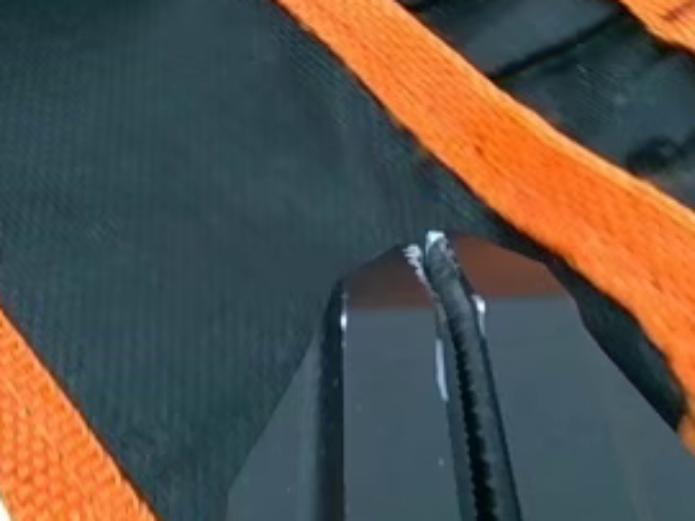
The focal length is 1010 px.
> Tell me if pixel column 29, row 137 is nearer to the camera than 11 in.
Yes.
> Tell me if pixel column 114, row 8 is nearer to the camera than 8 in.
Yes.
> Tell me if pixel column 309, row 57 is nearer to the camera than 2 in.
No.
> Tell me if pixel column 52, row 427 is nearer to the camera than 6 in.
Yes.
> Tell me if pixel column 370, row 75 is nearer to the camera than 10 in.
Yes.
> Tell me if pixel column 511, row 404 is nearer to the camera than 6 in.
Yes.
